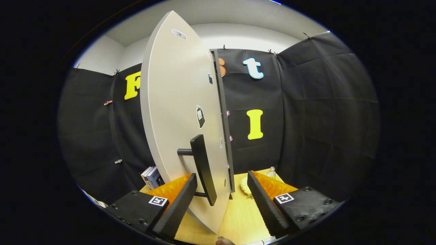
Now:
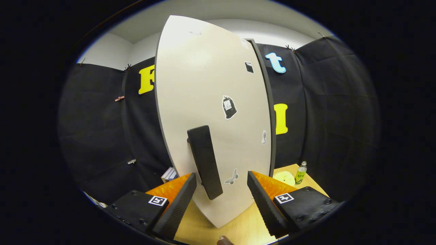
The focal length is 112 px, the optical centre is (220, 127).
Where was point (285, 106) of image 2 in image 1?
[260, 111]
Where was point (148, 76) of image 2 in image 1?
[133, 82]
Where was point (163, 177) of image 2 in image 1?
[142, 175]
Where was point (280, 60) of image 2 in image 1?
[258, 65]
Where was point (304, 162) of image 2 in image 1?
[272, 168]
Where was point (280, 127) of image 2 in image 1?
[254, 132]
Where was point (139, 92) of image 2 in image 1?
[125, 98]
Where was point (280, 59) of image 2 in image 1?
[258, 64]
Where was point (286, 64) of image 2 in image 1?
[265, 69]
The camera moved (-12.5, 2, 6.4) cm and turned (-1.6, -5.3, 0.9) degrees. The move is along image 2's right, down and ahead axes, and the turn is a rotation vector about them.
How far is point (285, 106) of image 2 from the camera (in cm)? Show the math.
Same point in image 1: (260, 111)
Lens distortion: too large to triangulate
Depth ≈ 87.2 cm
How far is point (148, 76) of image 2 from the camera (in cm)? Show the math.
Same point in image 1: (133, 82)
Lens distortion: too large to triangulate
Depth ≈ 71.2 cm
